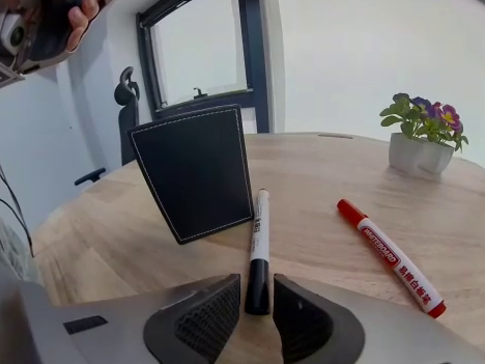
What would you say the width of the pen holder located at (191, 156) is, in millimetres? 83 millimetres.
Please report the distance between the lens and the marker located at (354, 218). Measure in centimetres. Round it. 15 centimetres.
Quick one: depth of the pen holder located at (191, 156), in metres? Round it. 0.11 metres.
